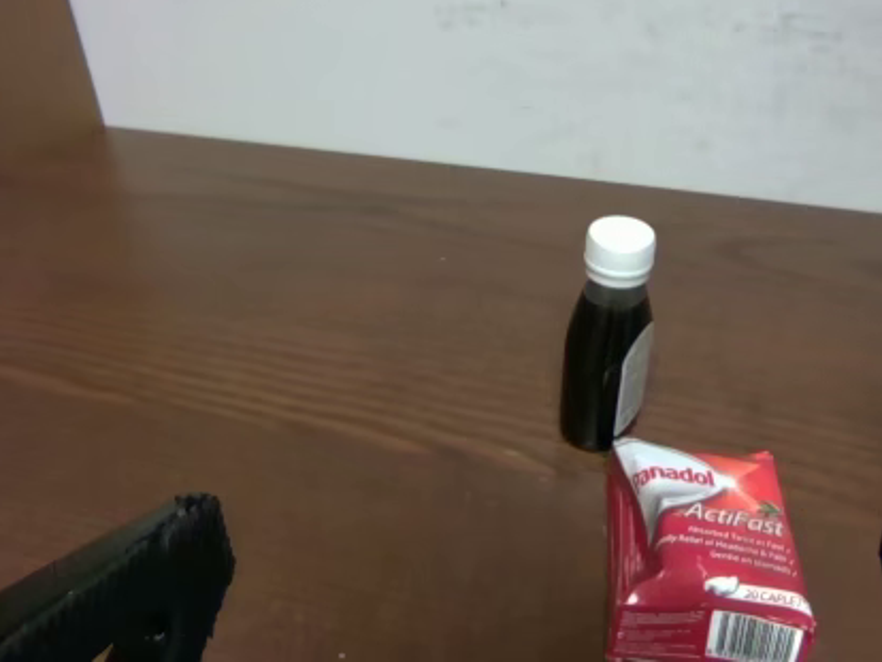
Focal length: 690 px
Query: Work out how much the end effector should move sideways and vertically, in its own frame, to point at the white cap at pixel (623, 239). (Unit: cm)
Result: right 3.6 centimeters and down 4.2 centimeters
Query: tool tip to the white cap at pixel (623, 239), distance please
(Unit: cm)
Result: 20.9 centimeters
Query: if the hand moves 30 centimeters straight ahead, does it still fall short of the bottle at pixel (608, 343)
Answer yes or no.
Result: no
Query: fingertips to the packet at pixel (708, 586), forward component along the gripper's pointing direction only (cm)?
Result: 9.6 centimeters
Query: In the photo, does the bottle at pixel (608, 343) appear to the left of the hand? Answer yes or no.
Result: no
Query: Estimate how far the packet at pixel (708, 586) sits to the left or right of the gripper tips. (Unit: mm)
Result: right 59 millimeters
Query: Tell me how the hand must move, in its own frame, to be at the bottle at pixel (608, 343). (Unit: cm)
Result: right 3.1 centimeters, down 9.0 centimeters and forward 19.6 centimeters
